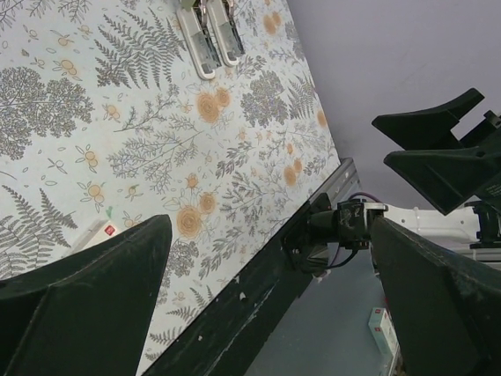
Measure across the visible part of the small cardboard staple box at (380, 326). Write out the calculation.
True size: about 12.5 cm
Opposite edges: (374, 308), (391, 355)
Size in pixels = sqrt((391 - 374)^2 + (355 - 308)^2) = 50 px
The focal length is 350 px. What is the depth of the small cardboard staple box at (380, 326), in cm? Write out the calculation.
Depth = focal length * true size / size in pixels = 350 * 12.5 / 50 = 87.5 cm
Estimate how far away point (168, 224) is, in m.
0.15
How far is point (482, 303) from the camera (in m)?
0.07
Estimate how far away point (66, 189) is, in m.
0.33
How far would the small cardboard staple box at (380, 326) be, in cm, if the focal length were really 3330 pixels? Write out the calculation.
Depth = focal length * true size / size in pixels = 3330 * 12.5 / 50 = 832.5 cm
